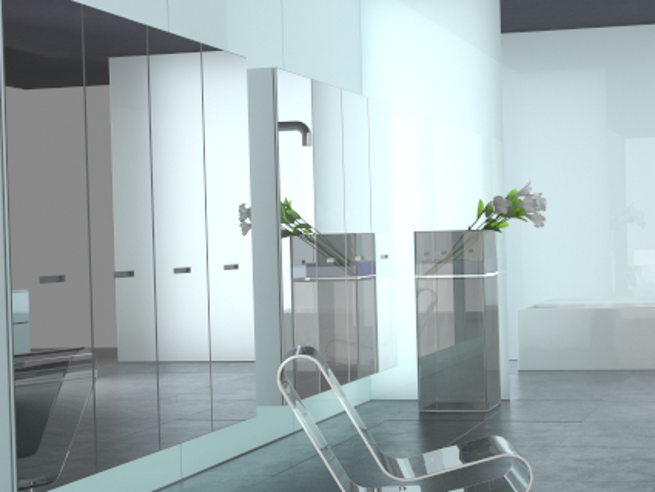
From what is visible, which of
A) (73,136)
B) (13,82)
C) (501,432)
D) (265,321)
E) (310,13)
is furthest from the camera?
(310,13)

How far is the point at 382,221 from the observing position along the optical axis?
11.3m

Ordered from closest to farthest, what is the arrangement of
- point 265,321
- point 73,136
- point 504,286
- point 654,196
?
point 73,136, point 265,321, point 504,286, point 654,196

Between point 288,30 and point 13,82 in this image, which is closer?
point 13,82

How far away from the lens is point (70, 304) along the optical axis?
6380mm

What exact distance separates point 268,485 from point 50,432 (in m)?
2.20

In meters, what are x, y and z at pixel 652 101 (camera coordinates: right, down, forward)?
(3.65, -1.63, 15.11)

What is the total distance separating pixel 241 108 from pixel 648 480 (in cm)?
329

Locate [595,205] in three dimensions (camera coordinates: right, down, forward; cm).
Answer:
(304, -46, 1532)

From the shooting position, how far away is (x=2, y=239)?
5923mm

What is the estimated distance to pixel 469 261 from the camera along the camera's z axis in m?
11.1

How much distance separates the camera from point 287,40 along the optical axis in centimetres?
1038

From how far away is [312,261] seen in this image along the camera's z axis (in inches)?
377

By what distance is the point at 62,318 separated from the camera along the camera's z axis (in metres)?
6.31

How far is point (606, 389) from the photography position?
12.4 m

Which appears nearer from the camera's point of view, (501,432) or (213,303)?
(213,303)

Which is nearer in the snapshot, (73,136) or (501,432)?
(73,136)

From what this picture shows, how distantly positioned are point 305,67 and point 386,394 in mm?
3116

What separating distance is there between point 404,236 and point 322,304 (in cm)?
246

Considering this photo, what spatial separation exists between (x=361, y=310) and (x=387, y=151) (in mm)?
1549

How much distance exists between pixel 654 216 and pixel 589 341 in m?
1.87

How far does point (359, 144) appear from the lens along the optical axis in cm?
1072

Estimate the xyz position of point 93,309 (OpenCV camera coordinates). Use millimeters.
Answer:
(-1099, 299, 6586)
